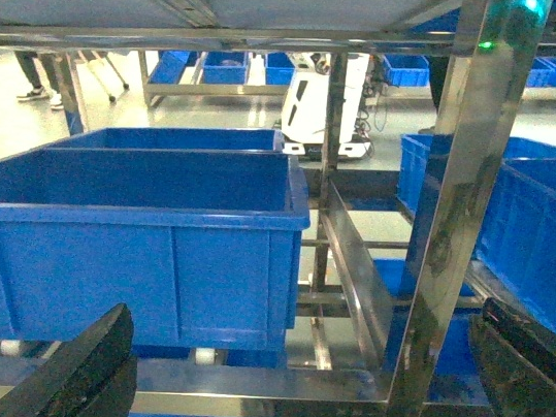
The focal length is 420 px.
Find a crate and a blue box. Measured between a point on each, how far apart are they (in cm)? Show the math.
Crate: pixel (186, 235), depth ≈ 42.4 cm
Blue box: pixel (232, 139), depth ≈ 99.6 cm
Offset across the image ≈ 20.1 cm
Depth offset = 99.6 − 42.4 = 57.2 cm
Straight-line distance = √(offset across the image² + depth offset²) = √(20.1² + 57.2²) = 60.6 cm
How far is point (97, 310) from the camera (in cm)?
46.4
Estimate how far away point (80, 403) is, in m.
0.076
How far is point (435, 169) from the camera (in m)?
0.307
